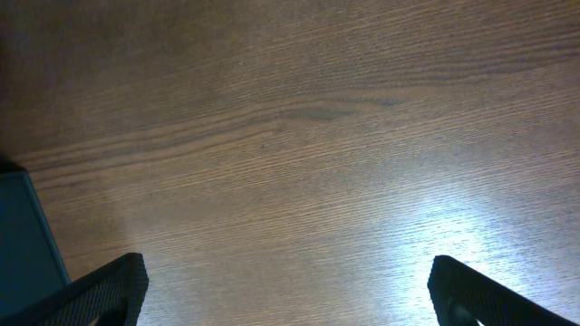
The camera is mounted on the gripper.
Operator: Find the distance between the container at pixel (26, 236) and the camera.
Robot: approx. 0.252 m
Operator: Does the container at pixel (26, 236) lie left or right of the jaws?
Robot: left
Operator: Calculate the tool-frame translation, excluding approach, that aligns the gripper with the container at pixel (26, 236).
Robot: left: 0.227 m and down: 0.093 m
